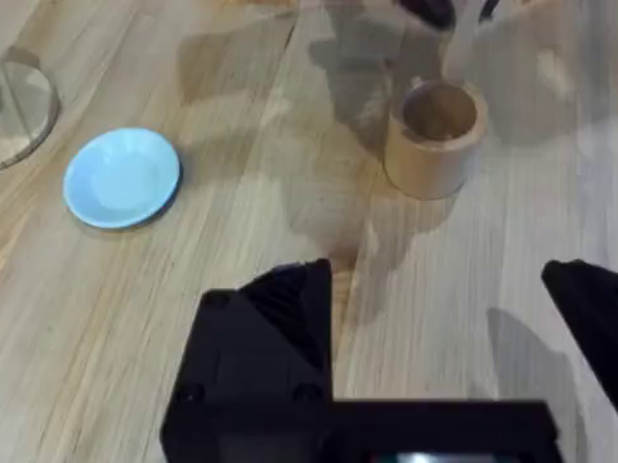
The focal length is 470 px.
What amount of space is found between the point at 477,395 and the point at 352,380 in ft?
0.23

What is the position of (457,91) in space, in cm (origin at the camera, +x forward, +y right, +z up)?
(28.5, 9.1, 8.6)

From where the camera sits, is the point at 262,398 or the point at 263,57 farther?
the point at 263,57

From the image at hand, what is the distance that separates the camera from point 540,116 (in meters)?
0.34

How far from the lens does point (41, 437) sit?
0.27 metres

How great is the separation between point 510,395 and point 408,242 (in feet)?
0.35

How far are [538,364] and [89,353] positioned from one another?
0.27 metres

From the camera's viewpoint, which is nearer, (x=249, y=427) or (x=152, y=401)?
(x=249, y=427)

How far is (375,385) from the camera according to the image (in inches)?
10.55

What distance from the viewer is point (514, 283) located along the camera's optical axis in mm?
286

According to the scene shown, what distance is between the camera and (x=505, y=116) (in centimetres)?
33.8

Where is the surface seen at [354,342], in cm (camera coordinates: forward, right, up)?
(27.9, 2.8, -6.7)

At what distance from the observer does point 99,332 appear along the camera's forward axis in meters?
0.29

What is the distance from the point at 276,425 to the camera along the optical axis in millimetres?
124

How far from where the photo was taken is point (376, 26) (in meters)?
0.38

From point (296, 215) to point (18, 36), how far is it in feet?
0.97

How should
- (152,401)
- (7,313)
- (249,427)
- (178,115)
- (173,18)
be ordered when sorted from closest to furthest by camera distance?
(249,427) < (152,401) < (7,313) < (178,115) < (173,18)

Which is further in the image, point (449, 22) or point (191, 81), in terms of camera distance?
point (191, 81)

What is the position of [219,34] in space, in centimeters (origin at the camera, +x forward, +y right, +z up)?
(39.4, -7.3, 16.3)

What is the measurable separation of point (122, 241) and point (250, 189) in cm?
9.1

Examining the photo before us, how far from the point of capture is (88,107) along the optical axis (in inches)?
14.63

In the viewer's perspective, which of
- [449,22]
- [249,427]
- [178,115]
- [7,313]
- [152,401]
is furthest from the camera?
[178,115]

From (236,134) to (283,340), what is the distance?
8.78 inches
